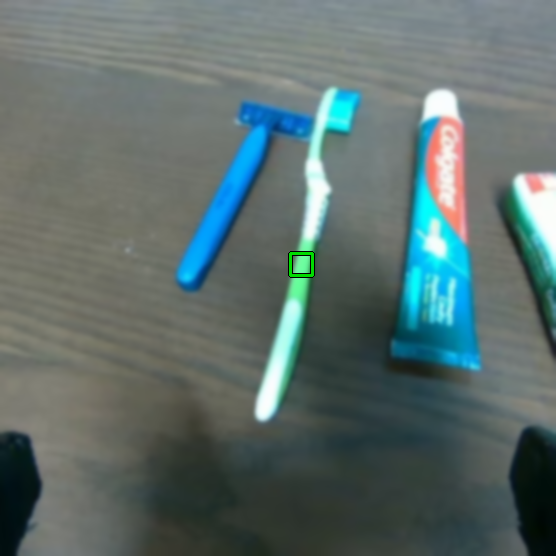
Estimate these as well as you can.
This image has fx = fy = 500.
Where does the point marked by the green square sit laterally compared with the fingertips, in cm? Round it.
Right 2 centimeters.
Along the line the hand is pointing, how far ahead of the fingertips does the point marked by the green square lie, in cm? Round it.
13 centimeters.
